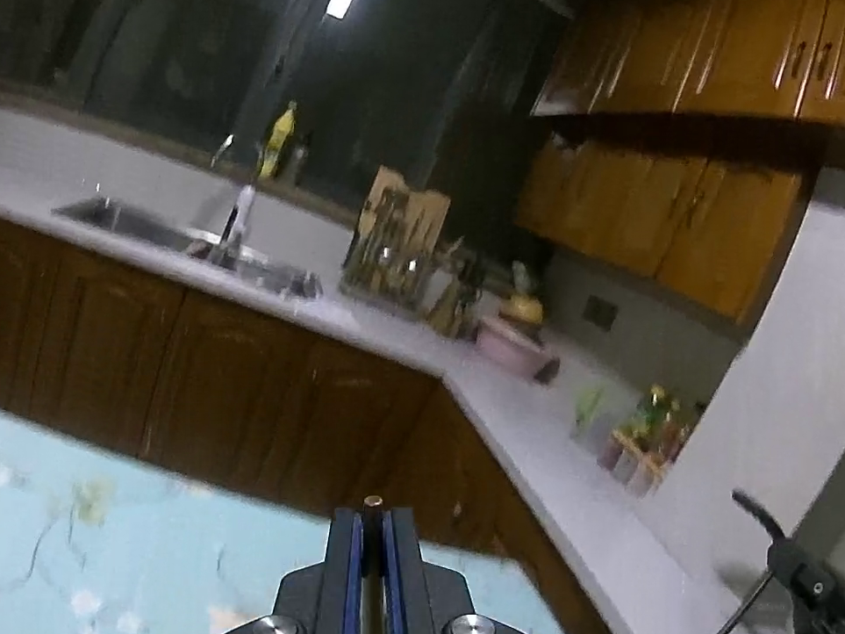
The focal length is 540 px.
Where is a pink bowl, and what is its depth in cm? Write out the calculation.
Location: (512, 349)
Endpoints: (478, 329), (540, 367)
Apparent span = sqrt((540 - 478)^2 + (367 - 329)^2) = 73 px
Physical span: about 25.7 cm
Distance = focal length * physical span / apparent span = 540 * 25.7 / 73 = 190.1 cm
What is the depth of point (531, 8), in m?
1.736
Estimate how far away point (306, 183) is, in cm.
186.8
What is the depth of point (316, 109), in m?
1.785
